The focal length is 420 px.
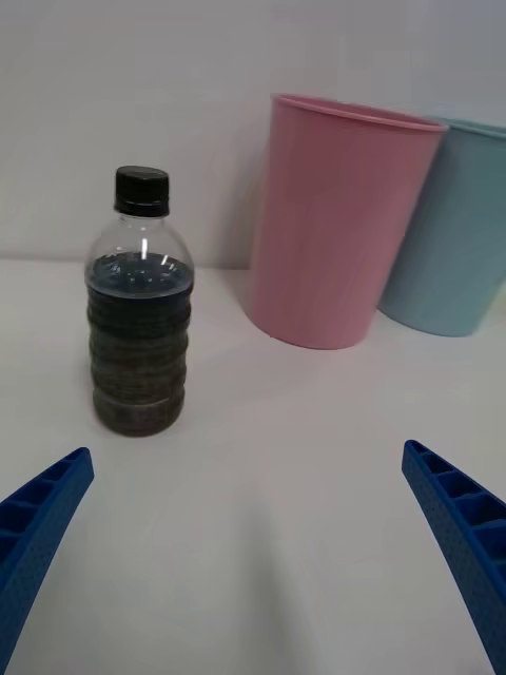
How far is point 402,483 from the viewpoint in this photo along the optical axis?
0.291m

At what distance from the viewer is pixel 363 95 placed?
47.9cm

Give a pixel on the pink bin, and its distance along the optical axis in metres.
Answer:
(336,222), 0.362 metres

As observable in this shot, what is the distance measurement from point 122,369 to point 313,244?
0.207 meters

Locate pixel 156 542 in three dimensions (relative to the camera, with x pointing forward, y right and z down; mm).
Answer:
(229, -53, 113)

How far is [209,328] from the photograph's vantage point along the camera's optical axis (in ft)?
1.469

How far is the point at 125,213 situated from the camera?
234mm

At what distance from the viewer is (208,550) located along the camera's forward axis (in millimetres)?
229

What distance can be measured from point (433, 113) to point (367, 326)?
28.3cm

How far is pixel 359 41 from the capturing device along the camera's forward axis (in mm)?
448

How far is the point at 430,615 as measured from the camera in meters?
0.214

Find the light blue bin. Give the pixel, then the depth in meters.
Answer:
[454,232], 0.433 meters

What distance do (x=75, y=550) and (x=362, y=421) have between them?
0.231m

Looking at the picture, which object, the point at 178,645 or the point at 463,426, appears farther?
the point at 463,426

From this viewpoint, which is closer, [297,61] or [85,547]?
[85,547]

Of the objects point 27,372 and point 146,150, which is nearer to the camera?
point 27,372

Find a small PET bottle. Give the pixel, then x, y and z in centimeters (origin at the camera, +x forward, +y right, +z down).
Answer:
[140,307], at (24.4, -6.5, -1.9)

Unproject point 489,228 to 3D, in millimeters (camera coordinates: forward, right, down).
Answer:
(422, 245, -114)

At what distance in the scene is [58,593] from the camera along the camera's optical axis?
0.199m

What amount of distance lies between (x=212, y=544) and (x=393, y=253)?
31.3 centimetres
